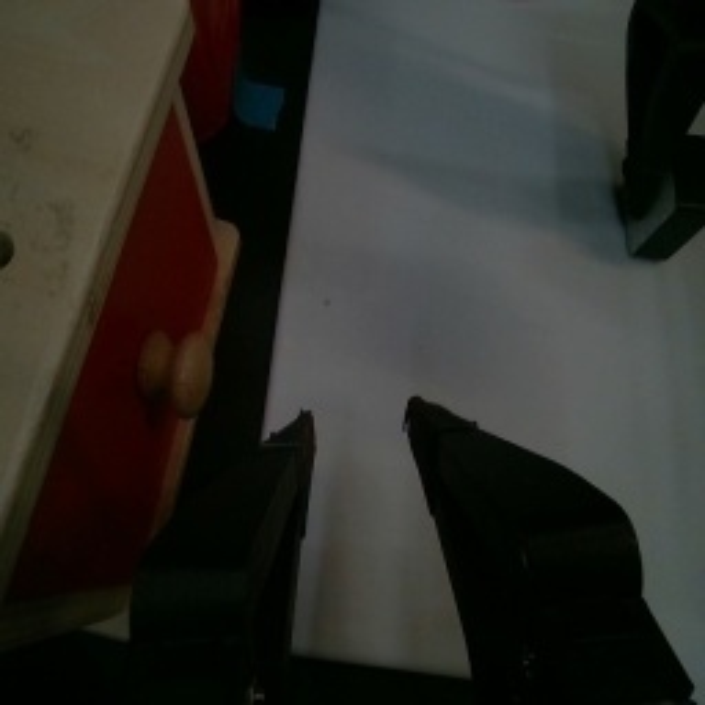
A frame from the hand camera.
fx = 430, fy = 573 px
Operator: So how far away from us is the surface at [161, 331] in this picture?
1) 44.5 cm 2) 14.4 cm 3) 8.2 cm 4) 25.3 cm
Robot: 2) 14.4 cm
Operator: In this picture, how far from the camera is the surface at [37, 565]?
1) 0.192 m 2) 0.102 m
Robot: 2) 0.102 m
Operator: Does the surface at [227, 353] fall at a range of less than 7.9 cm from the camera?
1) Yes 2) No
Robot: 2) No
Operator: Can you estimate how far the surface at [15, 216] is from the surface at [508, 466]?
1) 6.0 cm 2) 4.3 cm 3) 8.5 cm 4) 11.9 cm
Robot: 4) 11.9 cm
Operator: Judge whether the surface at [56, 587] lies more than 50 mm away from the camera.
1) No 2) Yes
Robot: 2) Yes
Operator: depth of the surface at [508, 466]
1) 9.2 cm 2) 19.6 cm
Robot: 1) 9.2 cm
